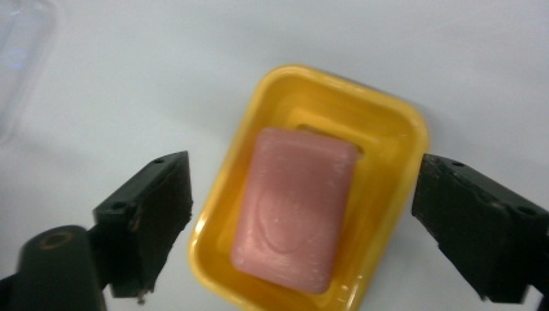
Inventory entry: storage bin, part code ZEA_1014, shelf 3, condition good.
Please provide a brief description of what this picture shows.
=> A pink, rounded rectangular bar rests in a yellow dish on a pale surface, with dark gripper fingers on either side.
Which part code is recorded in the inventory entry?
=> The recorded part code is ZEA_1014.
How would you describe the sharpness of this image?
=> The image is rather soft and slightly blurry.
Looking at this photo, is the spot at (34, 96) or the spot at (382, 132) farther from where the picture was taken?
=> the spot at (34, 96)
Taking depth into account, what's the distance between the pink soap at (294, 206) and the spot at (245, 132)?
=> 4.8 centimetres
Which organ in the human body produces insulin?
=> The pancreas.
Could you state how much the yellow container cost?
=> Cannot be determined from the photo.
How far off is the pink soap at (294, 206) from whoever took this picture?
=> 13.7 centimetres
